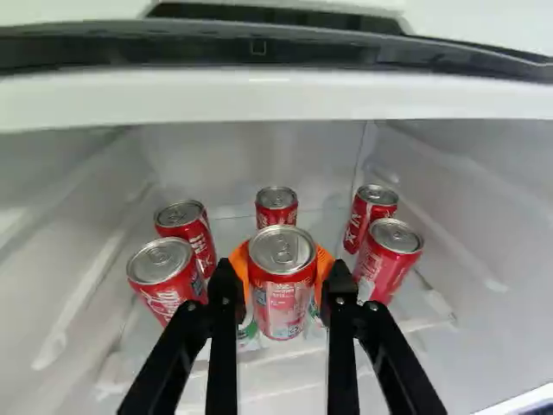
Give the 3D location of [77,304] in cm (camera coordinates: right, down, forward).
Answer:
(-17.8, 7.6, 17.2)

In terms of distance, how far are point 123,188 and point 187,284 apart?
162mm

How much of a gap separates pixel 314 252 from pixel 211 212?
0.313m

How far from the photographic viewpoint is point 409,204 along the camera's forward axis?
29.9 centimetres

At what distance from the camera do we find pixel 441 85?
0.281 feet

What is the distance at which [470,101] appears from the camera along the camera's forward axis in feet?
0.304

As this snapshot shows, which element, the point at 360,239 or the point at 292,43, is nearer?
the point at 292,43

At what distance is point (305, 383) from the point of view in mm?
346

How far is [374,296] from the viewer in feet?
0.809

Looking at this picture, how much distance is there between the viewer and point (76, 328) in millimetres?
168

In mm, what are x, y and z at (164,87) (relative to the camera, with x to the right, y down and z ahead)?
(-42, -44, 71)

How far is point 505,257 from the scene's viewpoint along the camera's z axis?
19.1 centimetres

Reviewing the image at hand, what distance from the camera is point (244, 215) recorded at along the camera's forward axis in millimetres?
435

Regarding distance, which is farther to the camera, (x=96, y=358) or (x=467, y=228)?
(x=467, y=228)

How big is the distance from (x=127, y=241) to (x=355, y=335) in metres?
0.269

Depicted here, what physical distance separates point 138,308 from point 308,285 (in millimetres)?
230

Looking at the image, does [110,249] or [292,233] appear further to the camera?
[110,249]

